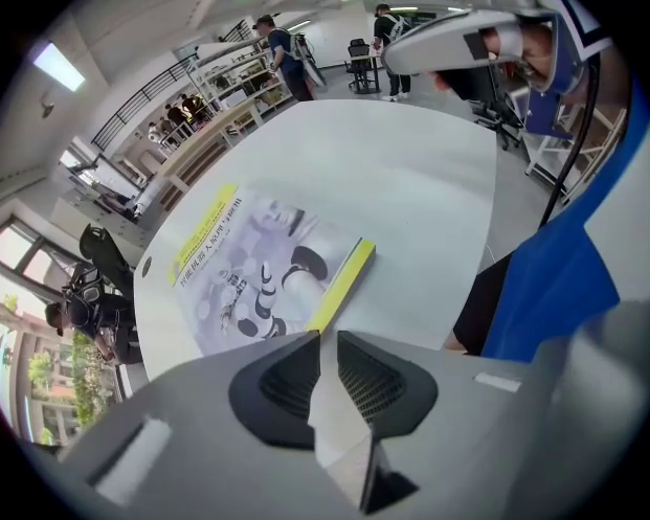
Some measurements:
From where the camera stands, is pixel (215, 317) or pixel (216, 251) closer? pixel (215, 317)
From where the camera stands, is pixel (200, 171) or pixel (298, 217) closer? pixel (298, 217)
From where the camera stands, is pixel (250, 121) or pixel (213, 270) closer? pixel (213, 270)
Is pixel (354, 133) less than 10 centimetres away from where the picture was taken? nope
